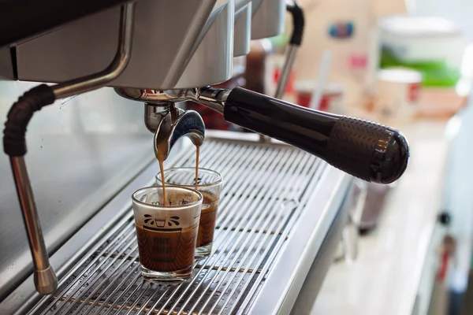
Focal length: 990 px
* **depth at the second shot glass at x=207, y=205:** 74 cm
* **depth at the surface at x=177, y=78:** 60 cm
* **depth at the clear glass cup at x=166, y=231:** 68 cm
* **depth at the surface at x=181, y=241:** 69 cm
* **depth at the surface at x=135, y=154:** 94 cm
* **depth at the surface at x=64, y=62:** 63 cm
